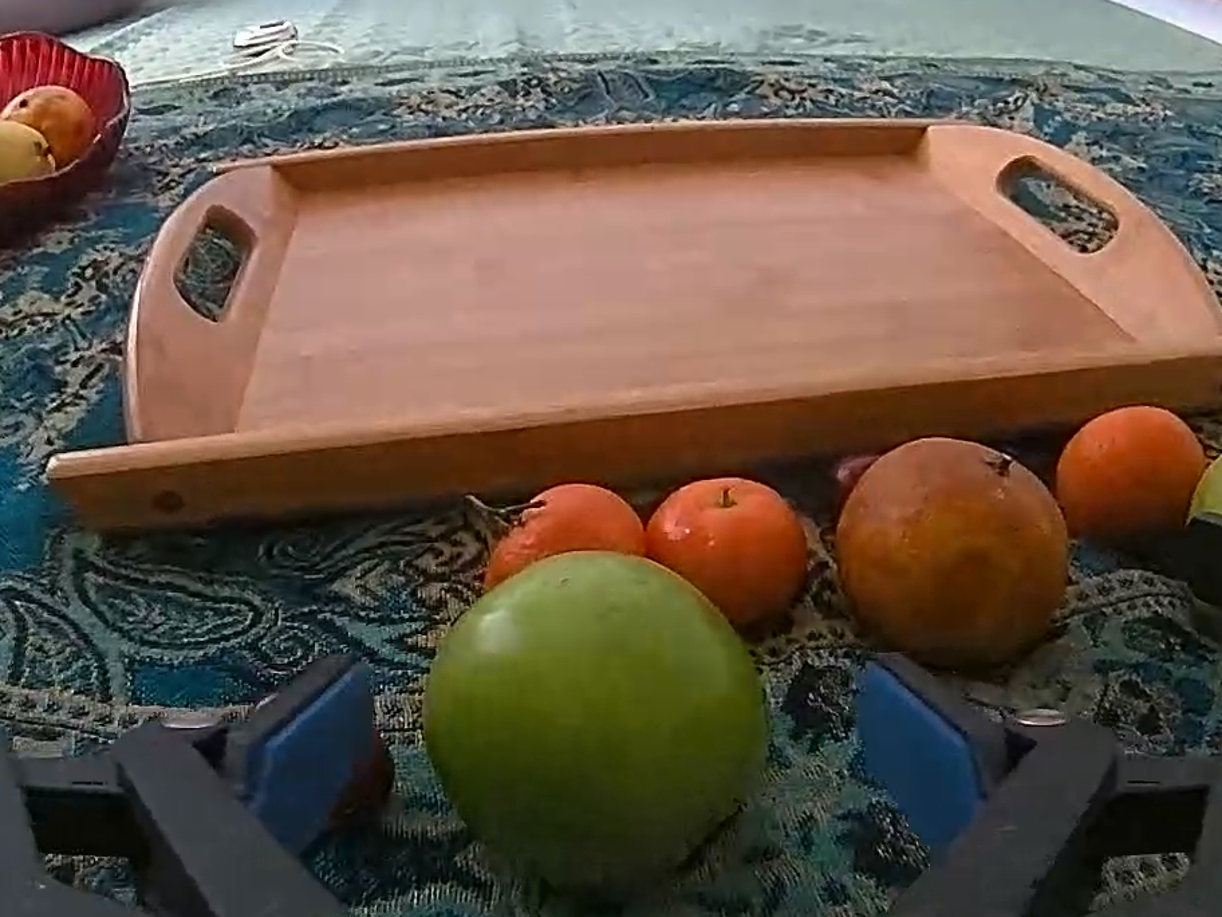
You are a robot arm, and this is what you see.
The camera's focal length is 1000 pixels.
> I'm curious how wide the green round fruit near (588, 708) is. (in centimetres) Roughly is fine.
It measures about 5 cm.
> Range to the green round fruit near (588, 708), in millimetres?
The depth is 141 mm.
